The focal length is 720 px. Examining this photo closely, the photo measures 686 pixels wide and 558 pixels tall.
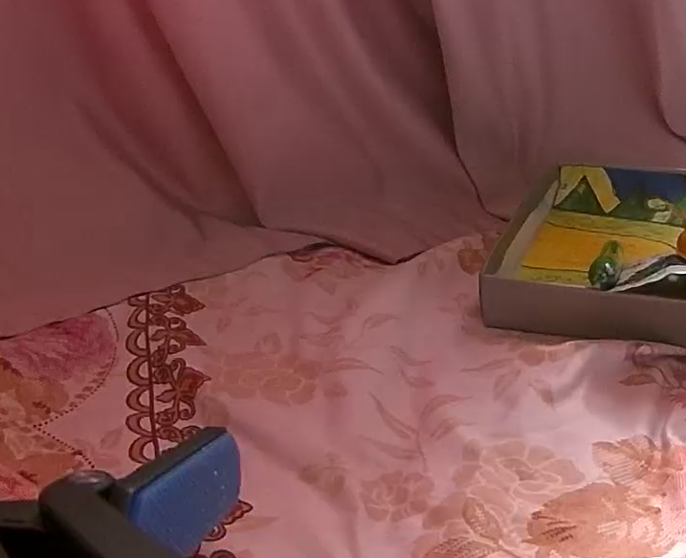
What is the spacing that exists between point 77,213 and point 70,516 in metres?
0.492

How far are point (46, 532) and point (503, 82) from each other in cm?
64.0

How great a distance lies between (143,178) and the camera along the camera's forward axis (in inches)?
23.06

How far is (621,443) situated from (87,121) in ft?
1.568

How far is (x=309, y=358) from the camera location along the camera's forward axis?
40.8cm

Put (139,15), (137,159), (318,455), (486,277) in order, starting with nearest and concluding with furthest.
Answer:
(318,455) < (486,277) < (139,15) < (137,159)

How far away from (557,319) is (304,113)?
0.287m

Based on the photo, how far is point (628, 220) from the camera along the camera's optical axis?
23.03 inches

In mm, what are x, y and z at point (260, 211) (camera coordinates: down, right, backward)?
(-56, -70, -595)

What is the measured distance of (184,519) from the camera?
0.117 metres

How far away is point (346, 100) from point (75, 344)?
326 mm

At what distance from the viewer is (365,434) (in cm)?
34.3

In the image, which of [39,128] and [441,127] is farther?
[441,127]

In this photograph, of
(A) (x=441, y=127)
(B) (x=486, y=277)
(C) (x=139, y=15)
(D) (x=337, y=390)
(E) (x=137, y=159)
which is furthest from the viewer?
(A) (x=441, y=127)

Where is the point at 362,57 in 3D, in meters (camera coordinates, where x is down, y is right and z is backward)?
(-0.195, 0.013, -0.609)

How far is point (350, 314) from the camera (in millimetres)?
451

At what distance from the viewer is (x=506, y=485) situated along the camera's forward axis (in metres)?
0.303

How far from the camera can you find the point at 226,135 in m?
0.565

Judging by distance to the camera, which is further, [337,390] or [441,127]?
[441,127]

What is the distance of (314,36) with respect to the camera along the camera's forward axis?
0.587 meters

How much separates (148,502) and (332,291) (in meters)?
0.382

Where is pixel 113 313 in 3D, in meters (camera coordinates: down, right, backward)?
(0.023, -0.153, -0.455)

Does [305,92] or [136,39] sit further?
[305,92]
